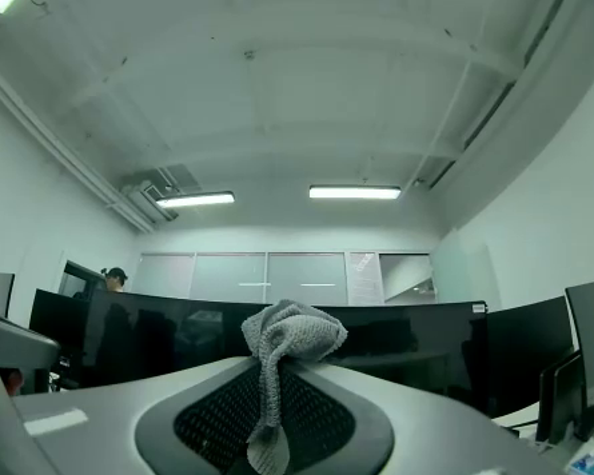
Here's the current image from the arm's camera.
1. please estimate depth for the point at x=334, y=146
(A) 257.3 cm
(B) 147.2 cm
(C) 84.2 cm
(A)
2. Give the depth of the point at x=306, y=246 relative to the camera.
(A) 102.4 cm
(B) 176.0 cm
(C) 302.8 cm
(C)
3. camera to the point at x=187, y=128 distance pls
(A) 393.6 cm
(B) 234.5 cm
(B)
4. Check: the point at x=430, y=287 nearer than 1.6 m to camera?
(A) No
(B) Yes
(A)
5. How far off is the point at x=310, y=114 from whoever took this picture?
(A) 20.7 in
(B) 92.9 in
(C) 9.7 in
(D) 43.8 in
(B)
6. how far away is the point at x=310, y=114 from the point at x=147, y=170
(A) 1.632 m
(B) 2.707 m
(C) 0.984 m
(B)
